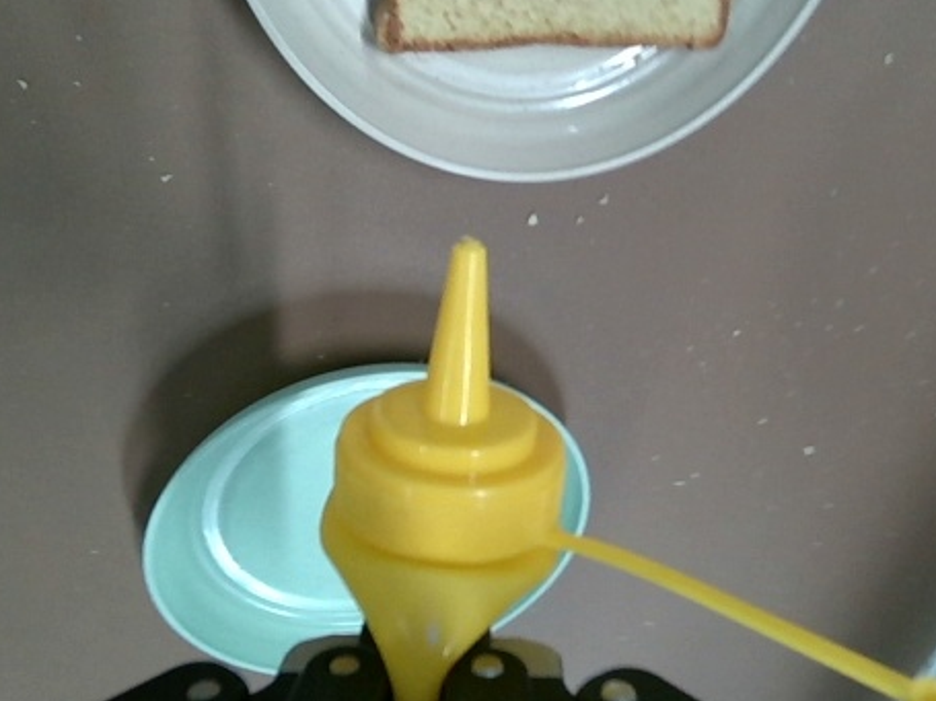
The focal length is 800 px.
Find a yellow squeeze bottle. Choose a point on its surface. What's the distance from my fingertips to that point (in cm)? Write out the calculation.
Where the fingertips would meet: at (440, 607), depth ≈ 16.4 cm
Yellow squeeze bottle: at (443, 504), depth ≈ 11.6 cm
Forward = object depth - fingertip depth = 11.6 - 16.4 = -4.8 cm
Right of the fingertips ≈ 0.4 cm
Down from the fingertips ≈ -3.3 cm
Straight-line distance = √(forward² + right² + down²) = √((-4.8)² + 0.4² + (-3.3)²) = 5.8 cm
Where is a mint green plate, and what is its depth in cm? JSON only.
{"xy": [243, 580], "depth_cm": 37.1}
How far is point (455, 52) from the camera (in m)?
0.263
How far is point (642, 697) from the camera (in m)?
0.107
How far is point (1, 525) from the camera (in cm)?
32.8
